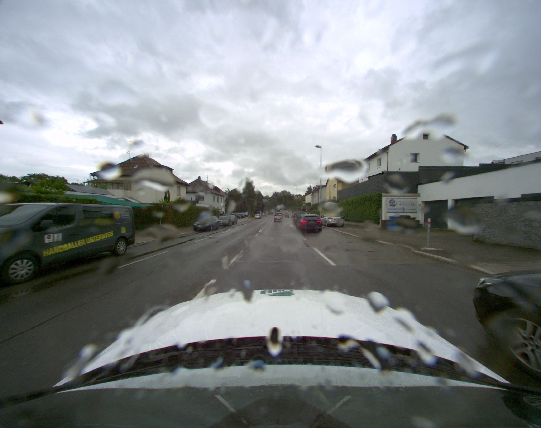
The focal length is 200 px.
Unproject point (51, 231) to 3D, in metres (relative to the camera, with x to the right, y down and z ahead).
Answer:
(-5.86, 0.48, 5.33)

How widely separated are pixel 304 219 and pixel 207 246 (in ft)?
26.8

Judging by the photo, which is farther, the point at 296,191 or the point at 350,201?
the point at 296,191

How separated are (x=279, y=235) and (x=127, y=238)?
29.2ft

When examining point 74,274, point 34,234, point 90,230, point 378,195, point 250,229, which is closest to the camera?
point 34,234

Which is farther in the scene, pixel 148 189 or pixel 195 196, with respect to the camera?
pixel 195 196

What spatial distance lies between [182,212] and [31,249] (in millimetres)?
16637

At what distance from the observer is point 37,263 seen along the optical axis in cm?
508

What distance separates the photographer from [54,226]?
5.34 m

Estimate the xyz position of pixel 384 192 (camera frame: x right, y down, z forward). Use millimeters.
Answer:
(9455, -1722, 17378)

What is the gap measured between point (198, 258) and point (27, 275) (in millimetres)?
3940

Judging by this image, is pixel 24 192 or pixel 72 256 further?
pixel 24 192

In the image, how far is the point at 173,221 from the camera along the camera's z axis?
1955cm

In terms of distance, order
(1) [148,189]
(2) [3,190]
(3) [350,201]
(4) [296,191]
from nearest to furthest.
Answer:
1. (2) [3,190]
2. (3) [350,201]
3. (1) [148,189]
4. (4) [296,191]

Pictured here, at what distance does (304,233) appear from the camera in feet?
51.5

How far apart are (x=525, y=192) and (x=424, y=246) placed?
6873mm

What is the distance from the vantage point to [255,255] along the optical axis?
7545 millimetres

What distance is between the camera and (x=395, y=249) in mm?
8232

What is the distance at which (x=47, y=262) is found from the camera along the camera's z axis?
520 cm

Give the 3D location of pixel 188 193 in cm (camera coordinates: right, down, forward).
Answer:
(-2059, -453, 4890)

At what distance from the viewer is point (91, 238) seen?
6.55 metres

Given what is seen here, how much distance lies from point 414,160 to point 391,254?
22530 mm

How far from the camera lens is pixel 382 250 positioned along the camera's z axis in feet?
26.3
